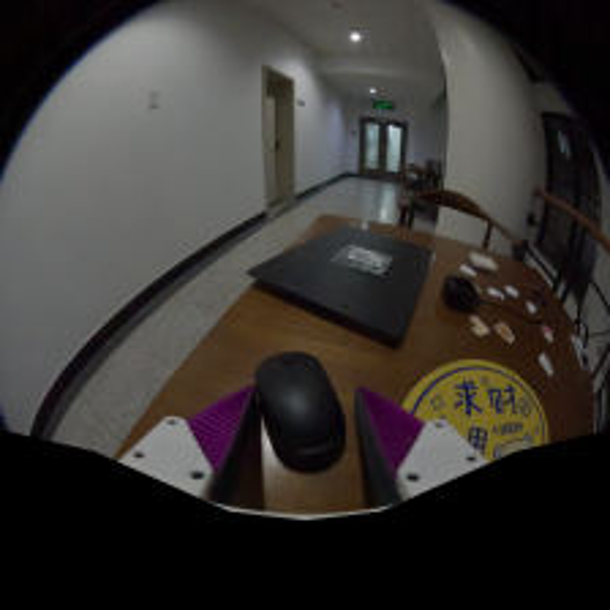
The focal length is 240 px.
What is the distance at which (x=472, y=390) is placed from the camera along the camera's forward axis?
19.0cm

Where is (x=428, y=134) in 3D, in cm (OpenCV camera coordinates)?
(339.3, -465.7, 457.5)

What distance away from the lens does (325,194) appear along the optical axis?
4.248 metres

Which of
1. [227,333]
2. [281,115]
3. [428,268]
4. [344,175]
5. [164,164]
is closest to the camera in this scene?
[227,333]

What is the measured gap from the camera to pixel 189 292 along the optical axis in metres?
1.649

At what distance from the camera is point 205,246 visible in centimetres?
205.3

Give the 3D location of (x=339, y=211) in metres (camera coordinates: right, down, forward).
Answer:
(0.493, -1.368, 3.298)

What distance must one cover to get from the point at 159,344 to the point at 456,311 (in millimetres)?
1453

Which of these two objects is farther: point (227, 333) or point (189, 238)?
point (189, 238)

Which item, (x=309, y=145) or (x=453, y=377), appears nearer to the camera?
(x=453, y=377)

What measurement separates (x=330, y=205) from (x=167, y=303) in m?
2.907

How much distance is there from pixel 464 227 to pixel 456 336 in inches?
64.00

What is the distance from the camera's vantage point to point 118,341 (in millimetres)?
1210

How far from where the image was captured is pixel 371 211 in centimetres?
339.4

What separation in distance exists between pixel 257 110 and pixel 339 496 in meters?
2.992

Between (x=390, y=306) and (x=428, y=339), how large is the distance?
63 mm

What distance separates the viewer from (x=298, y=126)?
2919 mm

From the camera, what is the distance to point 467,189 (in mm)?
1189

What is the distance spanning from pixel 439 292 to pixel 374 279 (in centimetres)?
11.3

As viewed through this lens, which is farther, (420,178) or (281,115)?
(420,178)

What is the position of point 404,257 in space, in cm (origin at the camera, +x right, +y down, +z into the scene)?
(18.1, -8.6, 40.6)

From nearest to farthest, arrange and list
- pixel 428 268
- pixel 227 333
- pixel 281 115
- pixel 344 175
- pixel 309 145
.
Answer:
pixel 227 333 < pixel 428 268 < pixel 281 115 < pixel 309 145 < pixel 344 175

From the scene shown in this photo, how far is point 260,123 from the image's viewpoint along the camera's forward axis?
6.918ft
